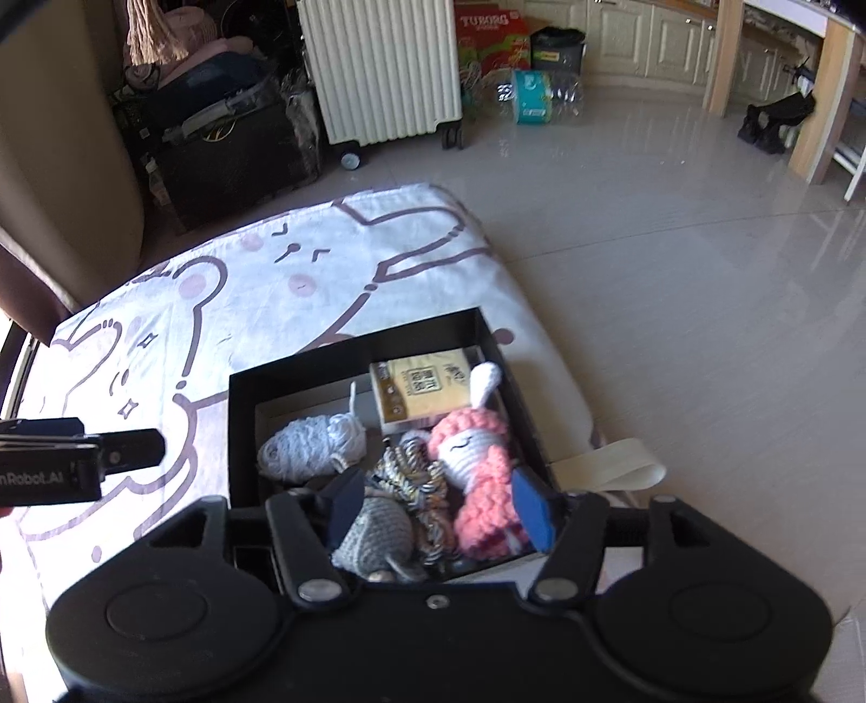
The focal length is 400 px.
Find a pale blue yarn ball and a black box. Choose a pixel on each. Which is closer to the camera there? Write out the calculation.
Pale blue yarn ball: at (312, 446), depth ≈ 26.7 cm
Black box: at (355, 355), depth ≈ 29.8 cm
Depths: 26.7 < 29.8
Closer: pale blue yarn ball
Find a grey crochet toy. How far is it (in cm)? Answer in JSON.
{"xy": [379, 533], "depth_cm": 20.7}
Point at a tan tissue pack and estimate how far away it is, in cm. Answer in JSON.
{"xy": [425, 387], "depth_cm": 29.5}
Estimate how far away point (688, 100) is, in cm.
127.0
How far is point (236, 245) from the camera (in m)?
0.48
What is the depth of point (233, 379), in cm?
27.4
